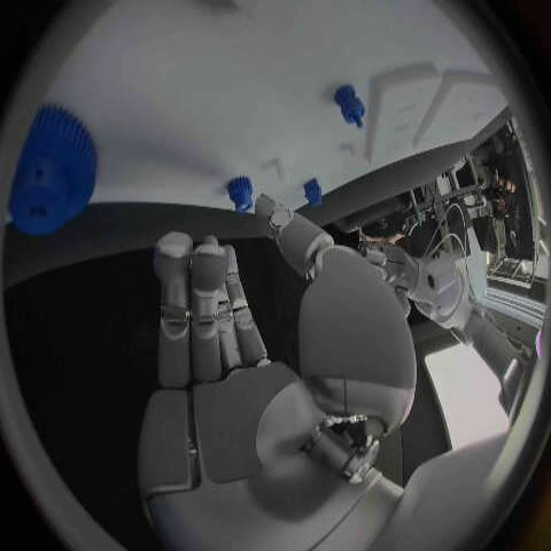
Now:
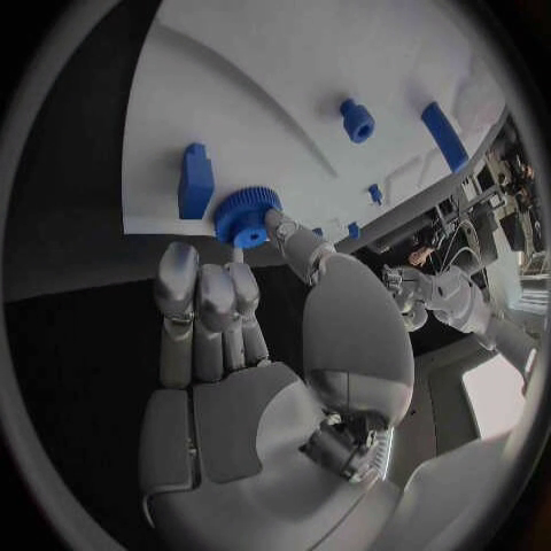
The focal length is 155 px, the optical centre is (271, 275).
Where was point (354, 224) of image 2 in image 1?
[313, 182]
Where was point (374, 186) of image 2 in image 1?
[348, 90]
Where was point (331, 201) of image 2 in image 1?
[245, 107]
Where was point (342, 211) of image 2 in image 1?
[285, 146]
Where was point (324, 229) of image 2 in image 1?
[257, 182]
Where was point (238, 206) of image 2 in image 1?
moved
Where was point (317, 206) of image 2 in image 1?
[212, 118]
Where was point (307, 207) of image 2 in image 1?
[183, 119]
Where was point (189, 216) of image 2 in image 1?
moved
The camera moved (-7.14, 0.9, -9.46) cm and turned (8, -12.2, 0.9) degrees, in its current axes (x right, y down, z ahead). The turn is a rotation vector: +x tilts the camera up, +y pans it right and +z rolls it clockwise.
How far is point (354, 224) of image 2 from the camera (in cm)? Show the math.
In image 1: (313, 182)
Lens distortion: too large to triangulate
Depth ≈ 26.1 cm
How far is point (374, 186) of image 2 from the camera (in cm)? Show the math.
In image 1: (348, 90)
Lens distortion: too large to triangulate
Depth ≈ 15.3 cm
